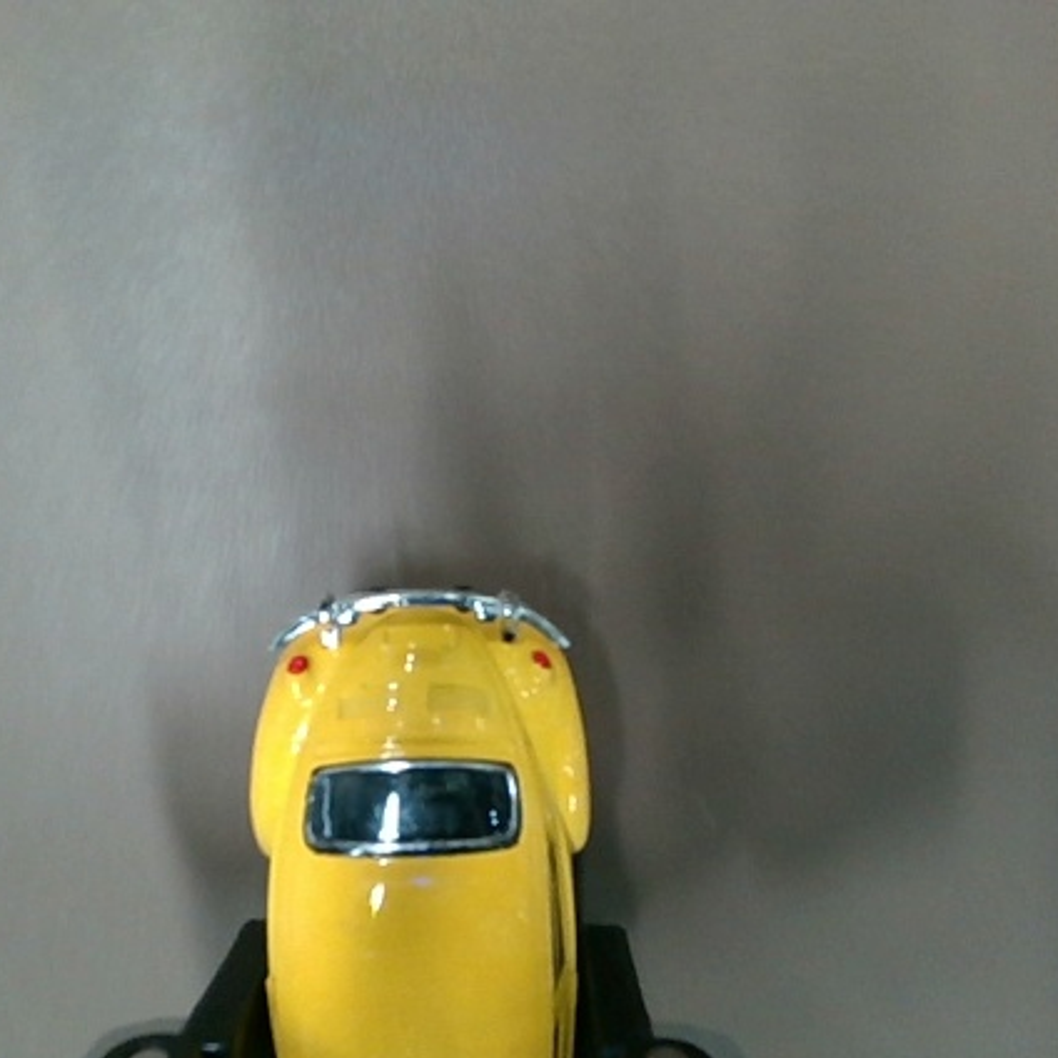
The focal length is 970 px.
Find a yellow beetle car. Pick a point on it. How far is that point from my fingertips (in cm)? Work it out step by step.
Where the fingertips would meet: pixel (433, 975), depth ≈ 16.4 cm
Yellow beetle car: pixel (417, 787), depth ≈ 12.3 cm
Ahead = object depth - fingertip depth = 12.3 - 16.4 = -4.1 cm
Right of the fingertips ≈ 0.1 cm
Down from the fingertips ≈ -4.0 cm
Total distance = √(ahead² + right² + down²) = √((-4.1)² + 0.1² + (-4.0)²) = 5.7 cm
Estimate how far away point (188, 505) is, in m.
0.14
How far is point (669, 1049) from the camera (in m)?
0.12
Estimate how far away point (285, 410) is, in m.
0.14
